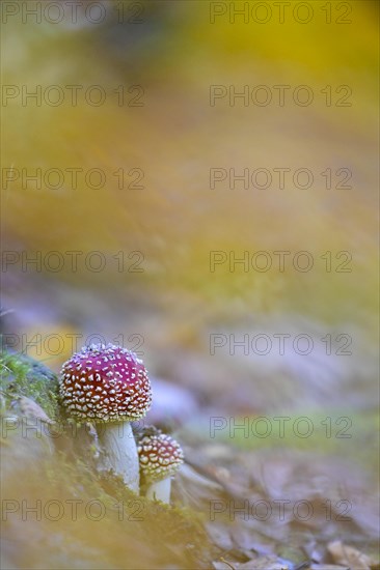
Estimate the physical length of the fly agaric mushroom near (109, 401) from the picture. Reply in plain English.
0.103 metres end to end.
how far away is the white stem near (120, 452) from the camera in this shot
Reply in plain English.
Maybe 0.651 metres.
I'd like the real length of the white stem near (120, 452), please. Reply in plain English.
0.052 metres or so.
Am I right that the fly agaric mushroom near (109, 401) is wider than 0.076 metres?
no
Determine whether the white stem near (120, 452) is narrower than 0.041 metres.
yes
